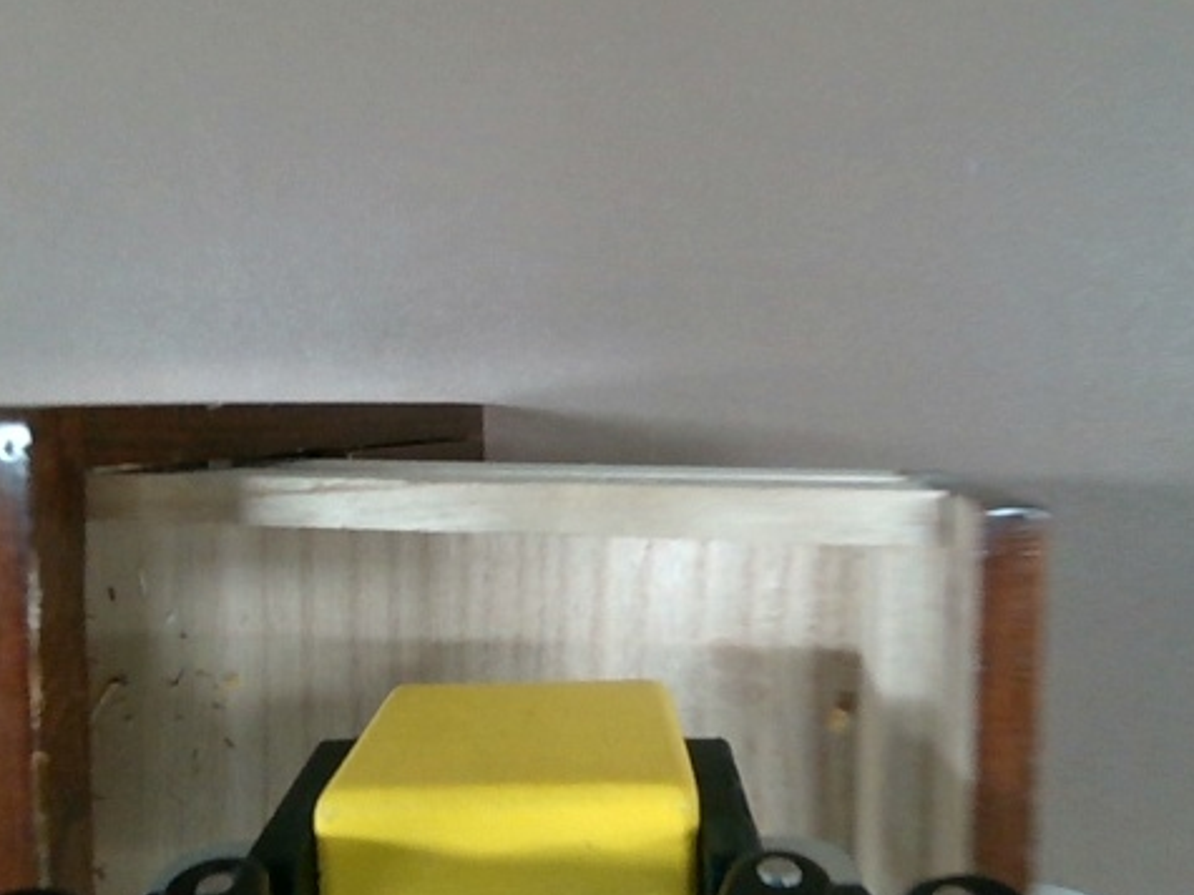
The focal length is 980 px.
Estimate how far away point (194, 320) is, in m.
0.39
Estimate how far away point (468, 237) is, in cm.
35.6
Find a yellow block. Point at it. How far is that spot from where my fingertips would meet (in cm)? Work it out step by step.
Where the fingertips would meet: at (522, 785), depth: about 16.4 cm
Yellow block: at (506, 856), depth: about 12.5 cm
Ahead = object depth - fingertip depth = 12.5 - 16.4 = -3.9 cm
Right of the fingertips: about 0.0 cm
Down from the fingertips: about -0.5 cm
Total distance = sqrt(ahead^2 + right^2 + down^2) = sqrt((-3.9)^2 + 0.0^2 + (-0.5)^2) = 3.9 cm
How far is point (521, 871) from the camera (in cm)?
12.5
